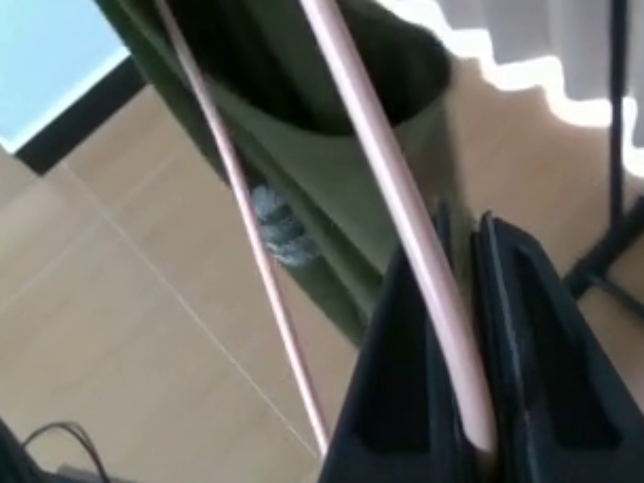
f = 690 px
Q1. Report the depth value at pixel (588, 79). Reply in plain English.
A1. It's about 3.5 ft away.

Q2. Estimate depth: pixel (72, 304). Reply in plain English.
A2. Roughly 5.0 ft from the viewpoint.

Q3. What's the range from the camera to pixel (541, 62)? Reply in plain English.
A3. Depth: 3.8 ft.

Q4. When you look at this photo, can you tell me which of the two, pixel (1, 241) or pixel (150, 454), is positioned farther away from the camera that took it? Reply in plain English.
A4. Pixel (1, 241) is further.

